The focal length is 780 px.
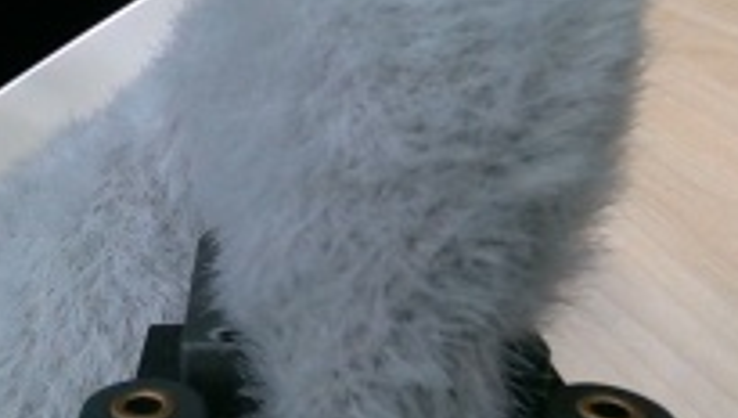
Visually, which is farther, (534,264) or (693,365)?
(693,365)

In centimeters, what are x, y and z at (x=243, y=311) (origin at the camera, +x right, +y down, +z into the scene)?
(-1.4, 1.1, 8.5)

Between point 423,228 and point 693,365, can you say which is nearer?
point 423,228

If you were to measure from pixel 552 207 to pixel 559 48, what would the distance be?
1.5 cm

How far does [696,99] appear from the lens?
0.390 metres

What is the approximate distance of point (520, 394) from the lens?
81 mm

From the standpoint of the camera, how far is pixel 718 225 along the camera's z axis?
1.155 feet

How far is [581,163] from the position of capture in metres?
0.079

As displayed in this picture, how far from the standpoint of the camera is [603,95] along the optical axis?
8.0 cm

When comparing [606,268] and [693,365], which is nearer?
[693,365]

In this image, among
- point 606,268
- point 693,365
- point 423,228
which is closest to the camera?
point 423,228

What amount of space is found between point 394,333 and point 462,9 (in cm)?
3.3

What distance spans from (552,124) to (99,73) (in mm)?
339

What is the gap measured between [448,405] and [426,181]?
22mm

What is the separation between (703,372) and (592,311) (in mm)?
46

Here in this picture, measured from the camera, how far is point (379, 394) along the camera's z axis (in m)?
0.075

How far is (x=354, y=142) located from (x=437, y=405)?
27mm

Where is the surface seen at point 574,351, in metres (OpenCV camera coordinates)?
(0.082, 0.058, 0.333)

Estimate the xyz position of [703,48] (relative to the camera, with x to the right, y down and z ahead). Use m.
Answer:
(0.159, -0.077, 0.406)

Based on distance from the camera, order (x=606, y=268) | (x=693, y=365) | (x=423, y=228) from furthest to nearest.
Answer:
(x=606, y=268)
(x=693, y=365)
(x=423, y=228)

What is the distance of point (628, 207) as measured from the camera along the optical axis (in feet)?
1.197

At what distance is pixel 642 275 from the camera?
346mm

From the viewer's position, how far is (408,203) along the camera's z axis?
0.256ft
